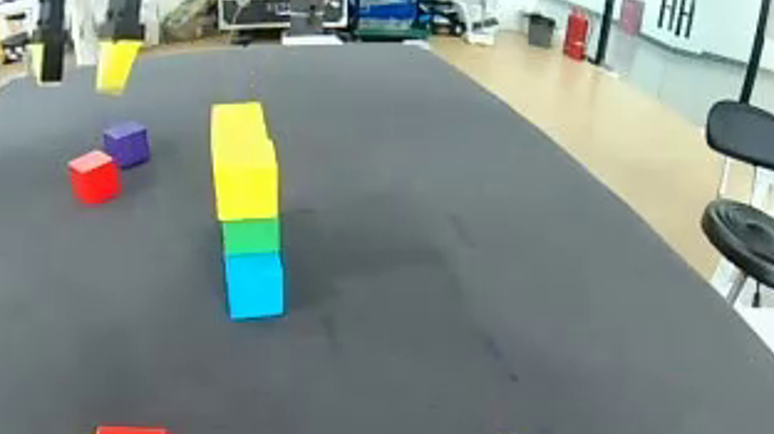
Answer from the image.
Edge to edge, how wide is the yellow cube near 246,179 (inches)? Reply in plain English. The span of the yellow cube near 246,179 from edge to edge is 1.2 in.
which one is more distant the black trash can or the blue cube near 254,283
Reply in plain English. Given the black trash can and the blue cube near 254,283, the farther one from the lens is the black trash can.
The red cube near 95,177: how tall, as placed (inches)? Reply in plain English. The red cube near 95,177 rises 1.2 in from the tabletop.
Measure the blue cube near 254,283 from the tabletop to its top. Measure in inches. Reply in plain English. As it sits, the blue cube near 254,283 is 1.4 in tall.
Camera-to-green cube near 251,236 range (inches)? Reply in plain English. The photo places the green cube near 251,236 at a depth of 10.6 in.
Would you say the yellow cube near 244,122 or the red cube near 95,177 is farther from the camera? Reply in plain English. Given the yellow cube near 244,122 and the red cube near 95,177, the farther one from the lens is the red cube.
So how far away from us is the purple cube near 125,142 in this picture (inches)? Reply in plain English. From the lens, the purple cube near 125,142 is about 16.7 in away.
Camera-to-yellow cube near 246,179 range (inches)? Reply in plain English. The z-distance from the camera to the yellow cube near 246,179 is 9.9 in.
